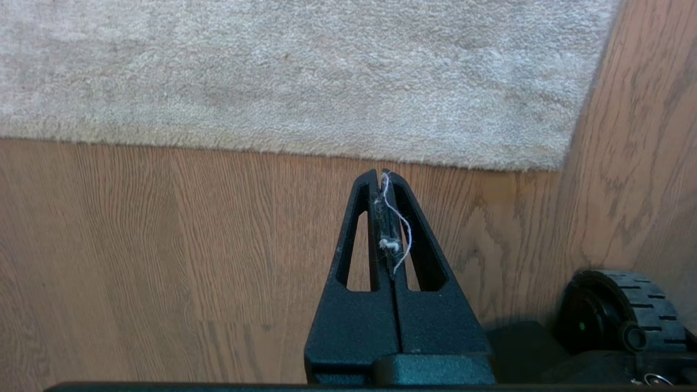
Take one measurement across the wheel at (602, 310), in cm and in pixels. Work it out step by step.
True span ≈ 13.7 cm
Edges: (559, 312), (674, 309)
Apparent span = sqrt((674 - 559)^2 + (312 - 309)^2) = 115 px
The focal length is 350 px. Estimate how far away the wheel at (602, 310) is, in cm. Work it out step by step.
Depth = focal length * true span / apparent span = 350 * 13.7 / 115 = 41.7 cm
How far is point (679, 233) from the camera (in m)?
0.468
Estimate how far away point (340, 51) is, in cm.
37.9
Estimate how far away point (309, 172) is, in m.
0.446
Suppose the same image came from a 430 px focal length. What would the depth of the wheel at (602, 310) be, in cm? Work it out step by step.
Depth = focal length * true span / apparent span = 430 * 13.7 / 115 = 51.2 cm
